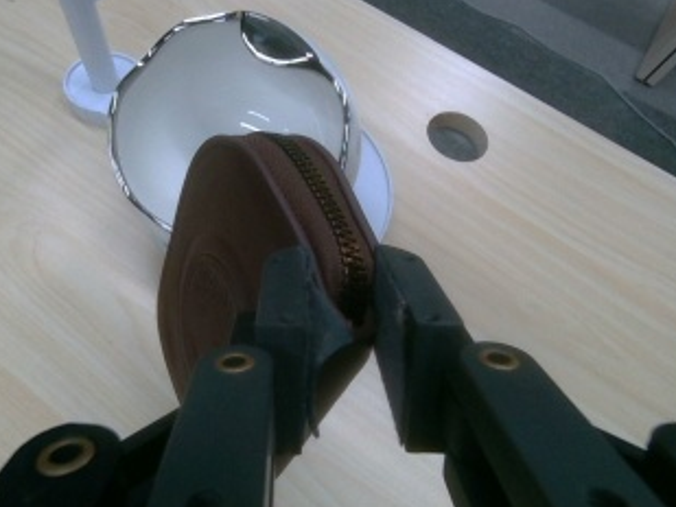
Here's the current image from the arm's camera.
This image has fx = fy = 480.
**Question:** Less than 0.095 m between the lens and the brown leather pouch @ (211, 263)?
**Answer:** No.

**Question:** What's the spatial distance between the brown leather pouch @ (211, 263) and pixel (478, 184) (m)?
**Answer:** approx 0.276 m

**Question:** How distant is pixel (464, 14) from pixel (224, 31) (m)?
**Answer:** I'd say 1.484 m.

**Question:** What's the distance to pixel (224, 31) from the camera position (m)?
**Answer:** 0.241 m or so.

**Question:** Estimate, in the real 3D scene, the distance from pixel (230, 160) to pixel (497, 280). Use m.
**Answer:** About 0.255 m, straight-line.

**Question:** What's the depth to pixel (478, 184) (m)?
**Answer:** 0.370 m or so.

